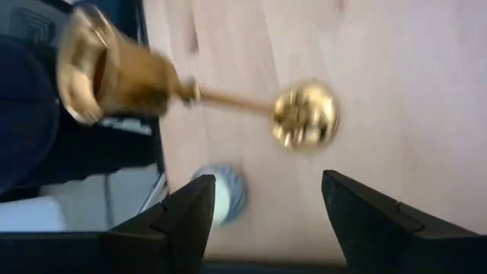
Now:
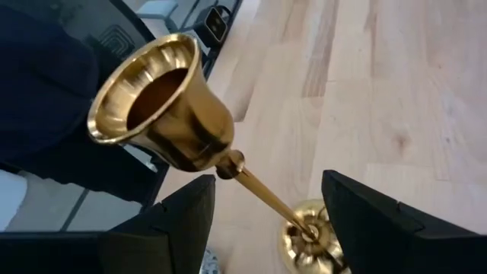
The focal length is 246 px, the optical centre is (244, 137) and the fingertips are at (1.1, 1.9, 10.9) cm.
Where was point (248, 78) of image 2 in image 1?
[182, 5]
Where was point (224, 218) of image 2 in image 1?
[224, 138]
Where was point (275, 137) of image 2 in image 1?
[232, 52]
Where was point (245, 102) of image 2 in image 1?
[191, 28]
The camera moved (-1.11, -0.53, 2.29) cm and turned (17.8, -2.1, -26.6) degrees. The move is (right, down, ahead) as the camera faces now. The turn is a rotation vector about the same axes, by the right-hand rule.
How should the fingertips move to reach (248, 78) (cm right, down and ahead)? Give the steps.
Same point in image 1: (182, 5)
Lens distortion: small
Without the rotation = (182, 5) rotated by (-17.8, 2.1, 26.6) degrees = (239, 80)
Shift in x = 239 - 248 = -9 px, too small to triangulate
Depth: about 34.9 cm
Right of the camera = (x - centre x) * depth / focal length = (248 - 244) * 34.9 / 246 = 0.6 cm
Down from the camera = (y - centre y) * depth / focal length = (78 - 137) * 34.9 / 246 = -8.4 cm
From the fingertips = (right, down, depth) - fingertips = (0.6, -8.4, 34.9) - (1.1, 1.9, 10.9) = (-0.5, -10.3, 24.0) cm
Would the fingertips close on that exact spot? no
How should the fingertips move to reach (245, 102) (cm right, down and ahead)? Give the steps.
Same point in image 1: (191, 28)
Lens distortion: small
Without the rotation = (191, 28) rotated by (-17.8, 2.1, 26.6) degrees = (237, 100)
Shift in x = 237 - 245 = -8 px, too small to triangulate
Depth: about 32.8 cm
Right of the camera = (x - centre x) * depth / focal length = (245 - 244) * 32.8 / 246 = 0.1 cm
Down from the camera = (y - centre y) * depth / focal length = (102 - 137) * 32.8 / 246 = -4.7 cm
From the fingertips = (right, down, depth) - fingertips = (0.1, -4.7, 32.8) - (1.1, 1.9, 10.9) = (-1.0, -6.6, 21.9) cm
Would the fingertips close on that exact spot? no
